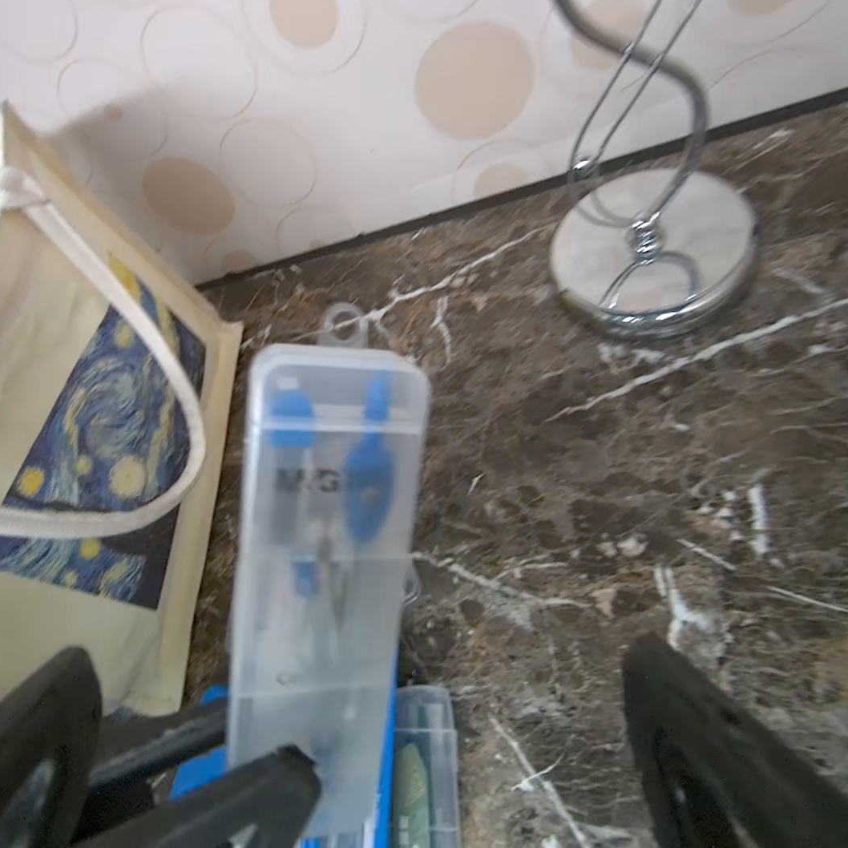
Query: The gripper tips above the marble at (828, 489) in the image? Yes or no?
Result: No
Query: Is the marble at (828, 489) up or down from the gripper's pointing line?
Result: Down
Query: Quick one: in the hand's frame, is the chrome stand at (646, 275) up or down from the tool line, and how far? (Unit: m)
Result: Down: 0.04 metres
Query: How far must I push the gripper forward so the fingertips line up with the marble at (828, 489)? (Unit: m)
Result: 0.19 metres
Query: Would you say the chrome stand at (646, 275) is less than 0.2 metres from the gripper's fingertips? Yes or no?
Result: No
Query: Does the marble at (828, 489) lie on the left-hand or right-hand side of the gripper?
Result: Right
